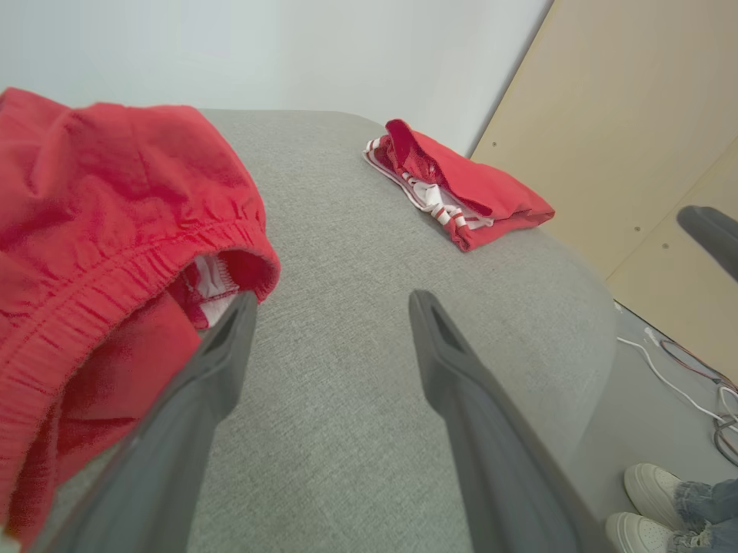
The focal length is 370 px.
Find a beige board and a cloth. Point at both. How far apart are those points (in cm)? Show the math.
Beige board: pixel (648, 77), depth: about 93.2 cm
Cloth: pixel (477, 200), depth: about 34.5 cm
Difference across the image: about 84.5 cm
Depth difference = 93.2 - 34.5 = 58.7 cm
Distance = sqrt(difference across the image^2 + depth difference^2) = sqrt(84.5^2 + 58.7^2) = 102.9 cm
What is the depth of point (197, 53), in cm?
53.9
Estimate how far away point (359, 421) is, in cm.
19.1
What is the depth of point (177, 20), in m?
0.496
